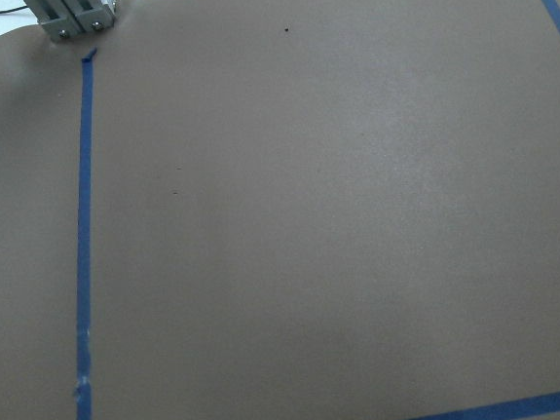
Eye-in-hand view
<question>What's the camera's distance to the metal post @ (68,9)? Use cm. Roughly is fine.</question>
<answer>40 centimeters</answer>
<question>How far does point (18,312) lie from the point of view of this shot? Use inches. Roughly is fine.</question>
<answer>13 inches</answer>
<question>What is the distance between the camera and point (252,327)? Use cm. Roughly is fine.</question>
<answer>30 centimeters</answer>
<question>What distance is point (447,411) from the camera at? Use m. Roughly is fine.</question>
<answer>0.26 meters</answer>
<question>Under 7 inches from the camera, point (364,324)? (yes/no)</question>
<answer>no</answer>
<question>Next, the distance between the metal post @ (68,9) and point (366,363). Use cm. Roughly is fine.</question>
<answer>39 centimeters</answer>
